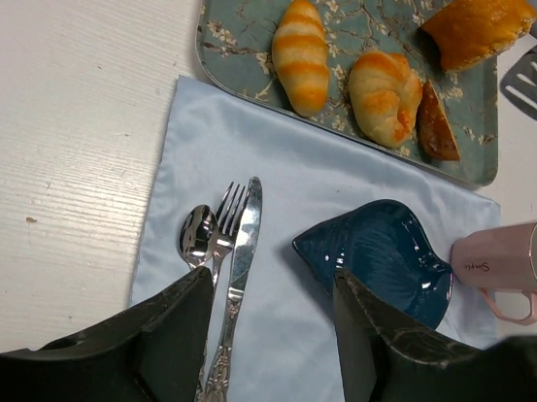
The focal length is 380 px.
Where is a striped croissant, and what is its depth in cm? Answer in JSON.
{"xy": [302, 55], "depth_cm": 37.2}
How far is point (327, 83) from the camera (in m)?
0.39
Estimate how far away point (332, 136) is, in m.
0.42
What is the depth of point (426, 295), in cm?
43.6
